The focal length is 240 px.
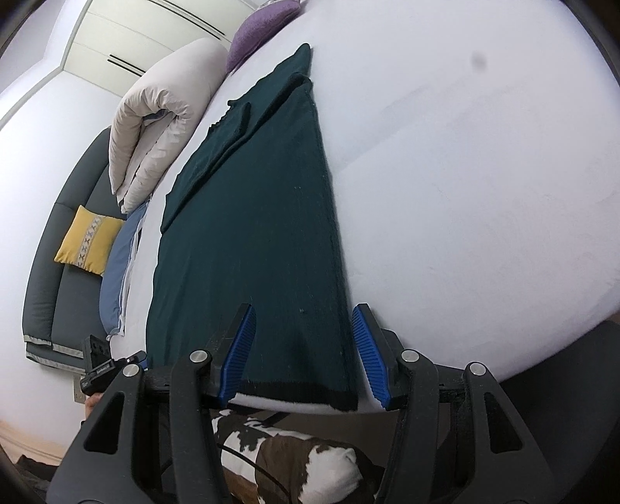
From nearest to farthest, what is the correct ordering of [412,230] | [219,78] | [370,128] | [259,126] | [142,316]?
[412,230] < [370,128] < [259,126] < [142,316] < [219,78]

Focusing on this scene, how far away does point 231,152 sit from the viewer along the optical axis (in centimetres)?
38.6

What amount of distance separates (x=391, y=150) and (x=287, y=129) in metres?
0.160

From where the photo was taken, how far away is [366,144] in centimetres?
18.8

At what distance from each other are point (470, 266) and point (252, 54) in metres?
1.147

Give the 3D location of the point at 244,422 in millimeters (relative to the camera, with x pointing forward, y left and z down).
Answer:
(301, 92, 253)

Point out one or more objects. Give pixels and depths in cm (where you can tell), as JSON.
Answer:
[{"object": "rolled beige duvet", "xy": [162, 116], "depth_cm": 79.7}, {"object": "purple pillow", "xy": [263, 27]}, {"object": "yellow cushion", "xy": [89, 244]}, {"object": "garment", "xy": [252, 232]}, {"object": "blue cloth", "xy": [119, 267], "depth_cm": 102.1}]

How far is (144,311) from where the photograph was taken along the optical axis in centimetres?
58.1

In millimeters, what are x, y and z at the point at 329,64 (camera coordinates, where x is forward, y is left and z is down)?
(279, -40, -293)

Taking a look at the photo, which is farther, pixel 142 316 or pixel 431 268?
pixel 142 316

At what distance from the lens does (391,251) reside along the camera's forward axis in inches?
5.79

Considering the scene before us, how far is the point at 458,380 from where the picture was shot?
0.065 m

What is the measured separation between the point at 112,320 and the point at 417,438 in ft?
4.466

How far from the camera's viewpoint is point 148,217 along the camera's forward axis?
94.0 centimetres

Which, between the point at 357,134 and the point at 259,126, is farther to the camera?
the point at 259,126

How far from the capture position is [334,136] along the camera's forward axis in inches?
8.60

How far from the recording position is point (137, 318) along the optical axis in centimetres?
63.8

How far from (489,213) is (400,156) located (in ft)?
0.268
